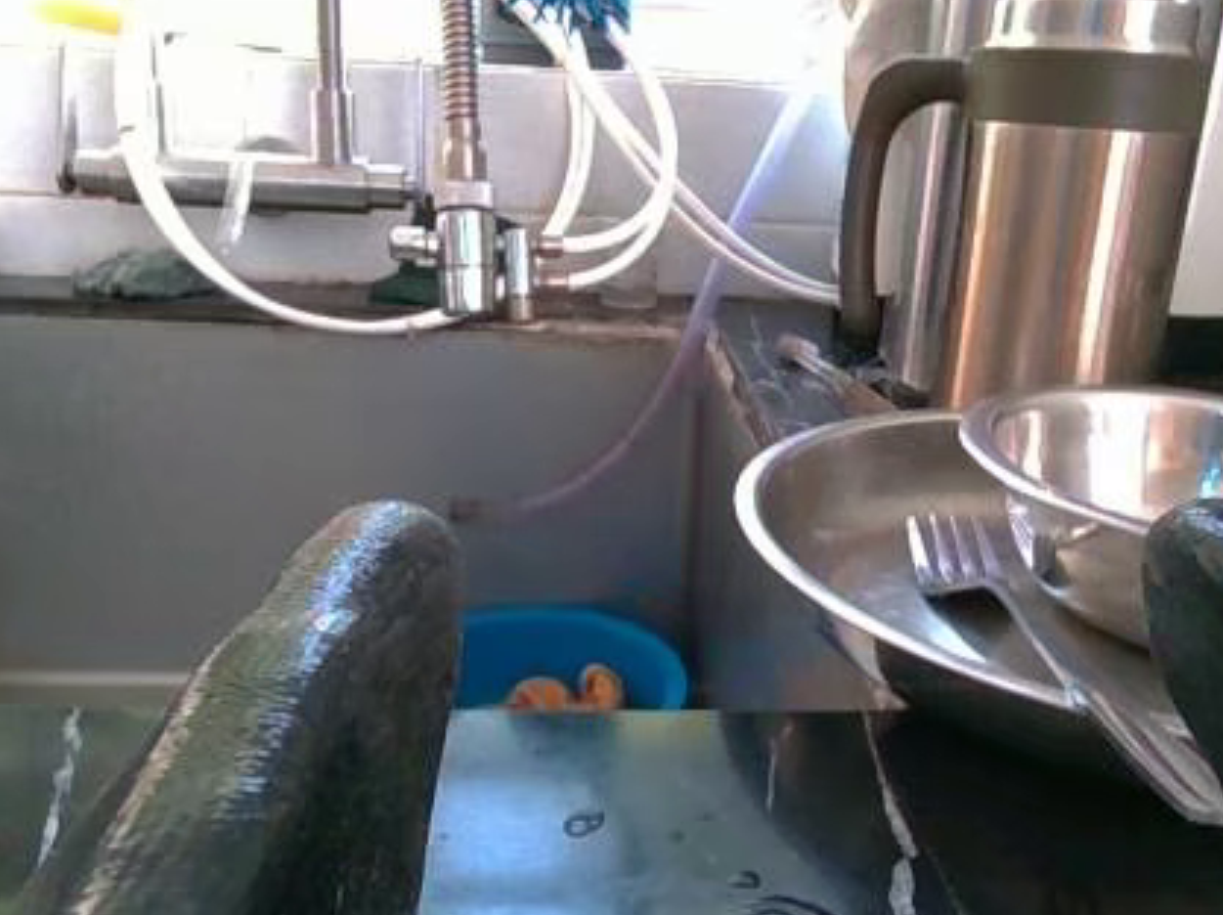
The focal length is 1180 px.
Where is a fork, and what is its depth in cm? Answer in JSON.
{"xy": [957, 552], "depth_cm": 31.2}
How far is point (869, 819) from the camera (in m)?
0.211
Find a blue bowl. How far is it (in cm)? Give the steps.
Location: (526, 640)
Edges: (573, 689), (574, 607)
Span in the image = √((574 - 573)² + (689 - 607)²) = 82 px
Real span ≈ 4.5 cm
Depth = focal length · real span / span in the image = 1180 · 4.5 / 82 = 64.8 cm
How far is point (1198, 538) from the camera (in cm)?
9.0
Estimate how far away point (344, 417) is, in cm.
63.7
